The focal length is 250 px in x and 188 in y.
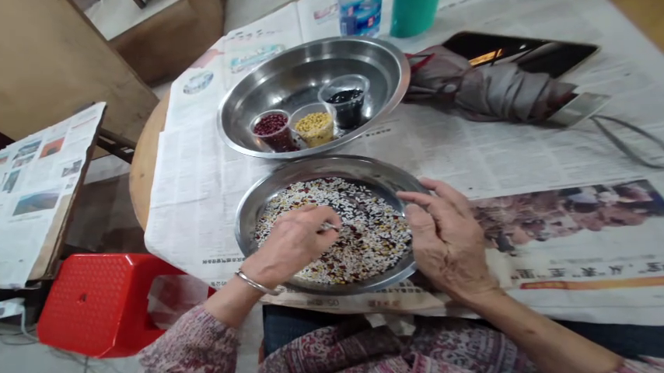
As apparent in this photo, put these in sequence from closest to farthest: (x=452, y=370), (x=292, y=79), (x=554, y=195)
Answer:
1. (x=452, y=370)
2. (x=554, y=195)
3. (x=292, y=79)

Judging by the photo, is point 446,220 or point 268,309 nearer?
point 446,220

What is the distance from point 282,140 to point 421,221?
24.5cm

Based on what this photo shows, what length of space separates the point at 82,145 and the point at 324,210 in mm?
968

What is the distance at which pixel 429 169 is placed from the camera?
1.328 ft

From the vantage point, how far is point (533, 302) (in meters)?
0.340

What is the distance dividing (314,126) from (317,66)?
0.405 ft

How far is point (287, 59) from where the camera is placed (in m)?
0.415

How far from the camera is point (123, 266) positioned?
1.453 feet

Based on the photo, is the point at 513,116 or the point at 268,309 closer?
the point at 268,309

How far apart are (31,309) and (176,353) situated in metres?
0.981

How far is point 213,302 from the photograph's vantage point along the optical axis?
0.710 ft

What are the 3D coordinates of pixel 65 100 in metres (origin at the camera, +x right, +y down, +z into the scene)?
(-1.334, -0.627, 1.000)

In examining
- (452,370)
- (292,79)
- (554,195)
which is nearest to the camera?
(452,370)

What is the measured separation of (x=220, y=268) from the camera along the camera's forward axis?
347 millimetres

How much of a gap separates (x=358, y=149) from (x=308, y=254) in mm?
244

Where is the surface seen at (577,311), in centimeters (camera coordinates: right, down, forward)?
(23.9, 17.7, 34.2)

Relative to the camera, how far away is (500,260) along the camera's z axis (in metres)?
0.342

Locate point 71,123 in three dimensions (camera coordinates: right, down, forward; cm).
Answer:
(-104.4, -37.4, 79.2)

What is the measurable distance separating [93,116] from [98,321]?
3.171 feet

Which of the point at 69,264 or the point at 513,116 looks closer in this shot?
the point at 513,116

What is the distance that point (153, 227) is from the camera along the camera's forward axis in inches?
15.80

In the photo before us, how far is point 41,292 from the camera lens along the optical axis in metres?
0.532
